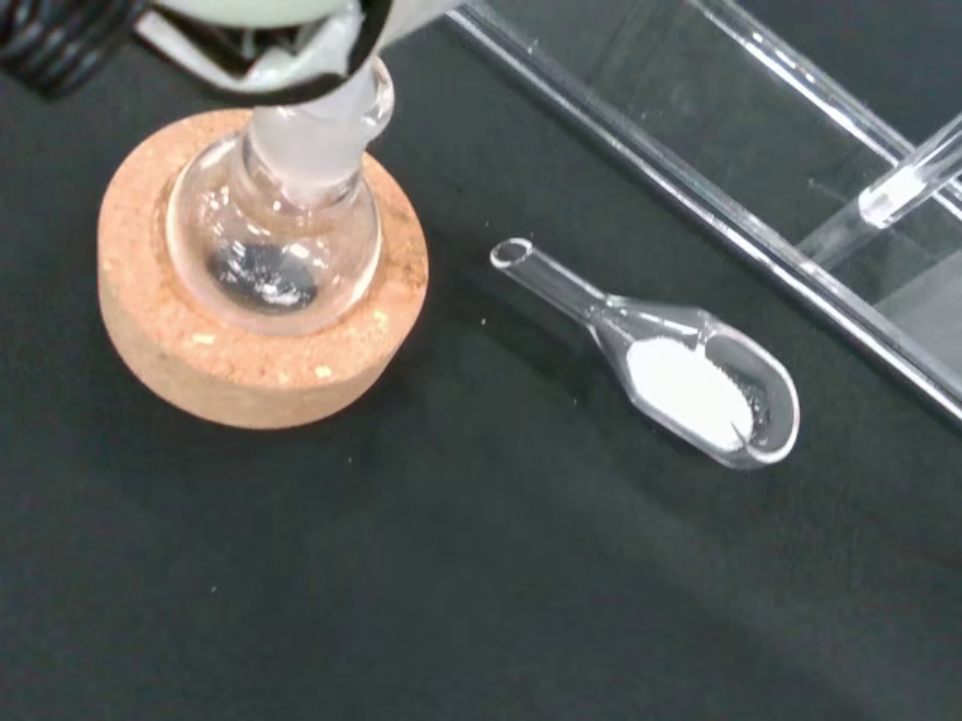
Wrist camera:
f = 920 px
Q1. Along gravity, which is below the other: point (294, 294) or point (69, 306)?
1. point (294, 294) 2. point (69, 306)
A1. 2

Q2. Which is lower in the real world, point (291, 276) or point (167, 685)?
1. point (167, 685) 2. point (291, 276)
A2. 1

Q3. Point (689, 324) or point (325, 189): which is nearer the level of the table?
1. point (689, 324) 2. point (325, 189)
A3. 1

